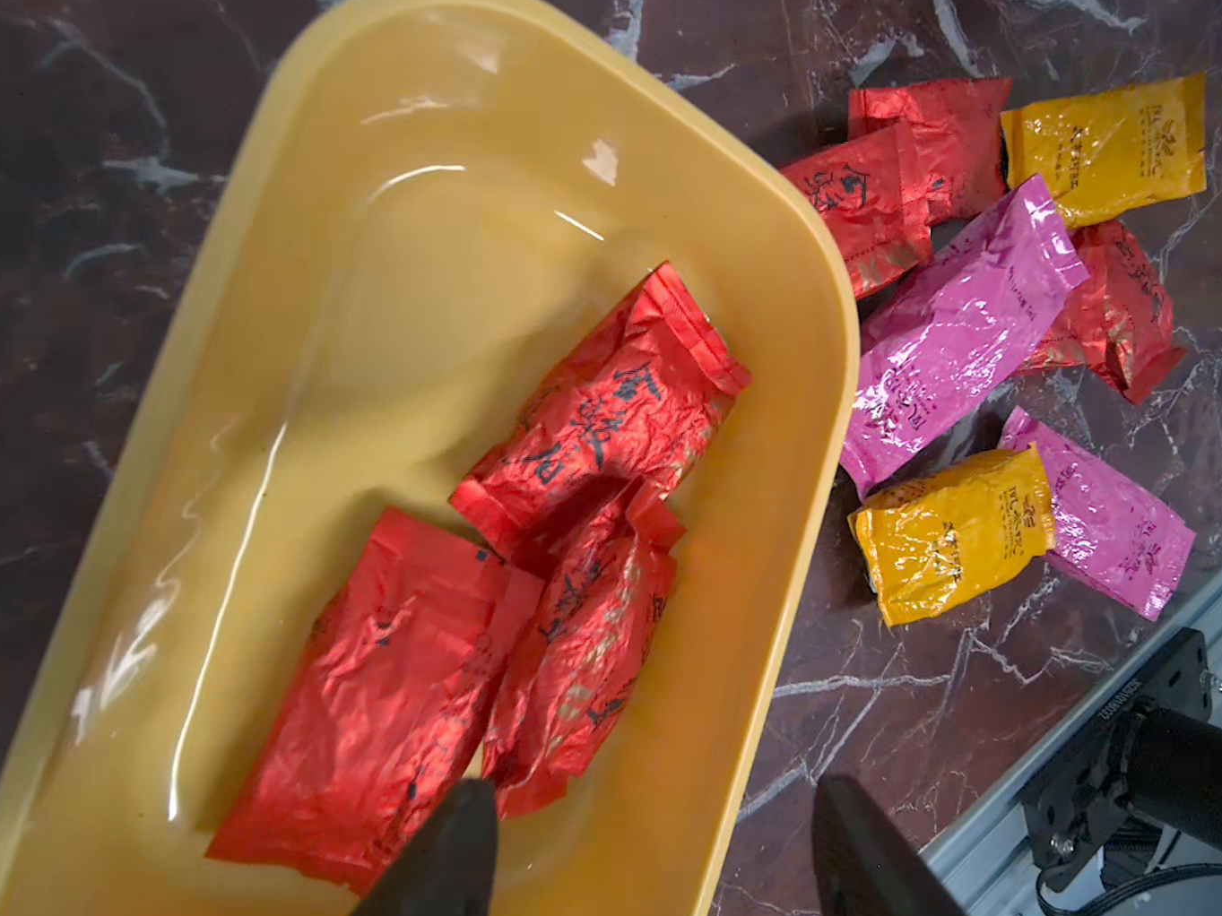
Operator: narrower than 0.1 meters, the red tea bag at column 382, row 718? Return a boolean.
Robot: true
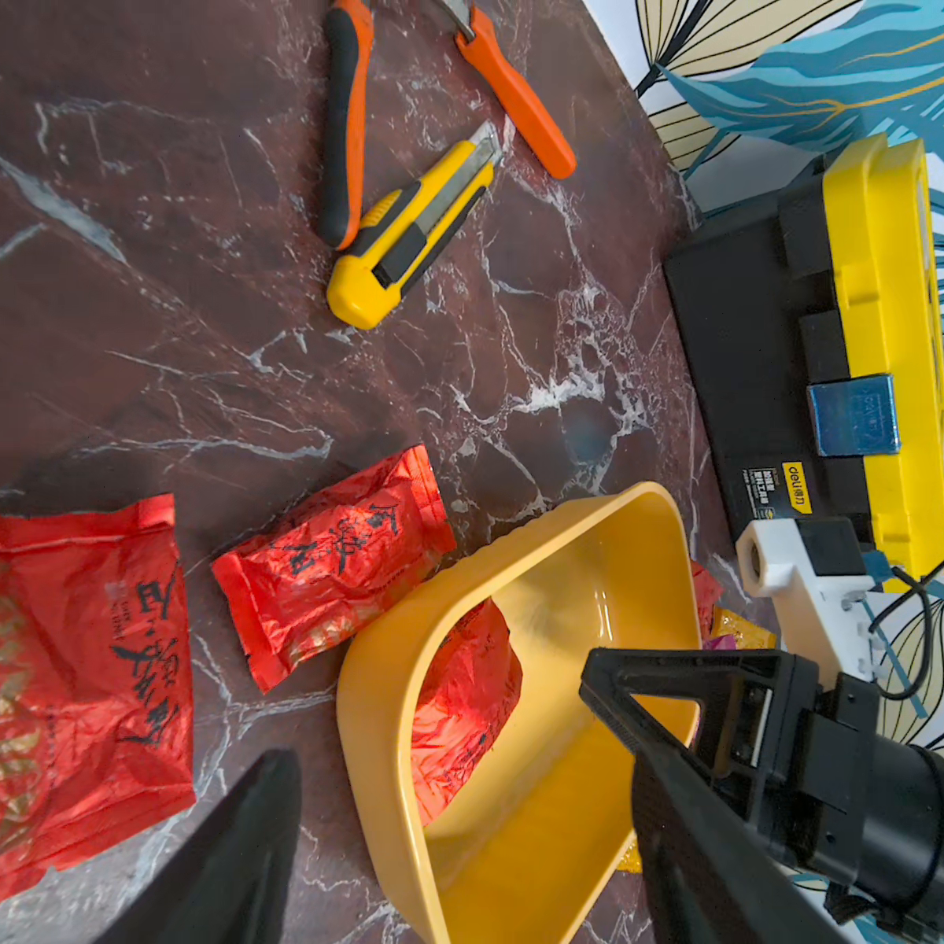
Operator: narrower than 0.08 meters, the yellow utility knife? Return a boolean.
Robot: true
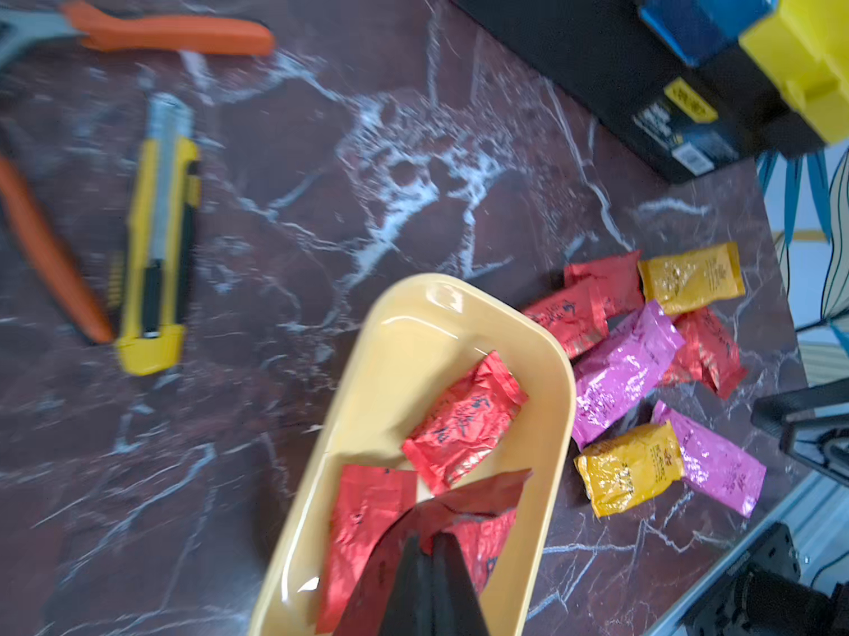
Operator: narrower than 0.04 meters, the orange-yellow tea bag at column 694, row 278? Return a boolean.
Robot: false
